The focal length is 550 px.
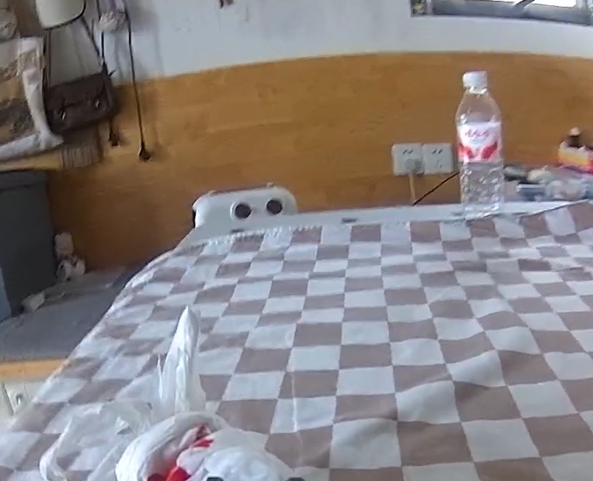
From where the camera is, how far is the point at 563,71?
1464mm

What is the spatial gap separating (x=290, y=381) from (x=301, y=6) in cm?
132.9

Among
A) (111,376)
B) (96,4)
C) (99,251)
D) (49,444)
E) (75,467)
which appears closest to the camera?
(75,467)

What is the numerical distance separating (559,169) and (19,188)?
1461 millimetres

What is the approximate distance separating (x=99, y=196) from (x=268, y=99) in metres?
0.566

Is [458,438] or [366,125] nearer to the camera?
[458,438]

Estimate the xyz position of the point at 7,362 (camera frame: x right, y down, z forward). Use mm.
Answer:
(-614, 237, 1032)

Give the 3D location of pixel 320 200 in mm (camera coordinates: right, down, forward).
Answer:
(68, -114, 1558)

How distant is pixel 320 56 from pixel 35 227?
3.040ft

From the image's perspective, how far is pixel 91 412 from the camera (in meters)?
0.333

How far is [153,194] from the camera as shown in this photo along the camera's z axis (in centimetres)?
155.9

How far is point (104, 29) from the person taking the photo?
56.25 inches

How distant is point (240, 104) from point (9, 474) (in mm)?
1343

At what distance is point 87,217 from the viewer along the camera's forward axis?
156.9 centimetres

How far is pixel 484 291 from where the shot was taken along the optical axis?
502 mm

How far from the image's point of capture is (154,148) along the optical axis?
1532 mm

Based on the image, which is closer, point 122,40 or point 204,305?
point 204,305

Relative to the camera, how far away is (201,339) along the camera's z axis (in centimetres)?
44.7

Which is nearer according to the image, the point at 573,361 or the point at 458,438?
the point at 458,438

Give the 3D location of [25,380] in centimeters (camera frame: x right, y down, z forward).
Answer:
(-58.8, 28.5, 106.0)

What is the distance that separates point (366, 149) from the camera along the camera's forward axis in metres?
1.526

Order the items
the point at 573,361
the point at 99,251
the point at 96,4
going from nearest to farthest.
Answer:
the point at 573,361
the point at 96,4
the point at 99,251

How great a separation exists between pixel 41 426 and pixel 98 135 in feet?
4.356
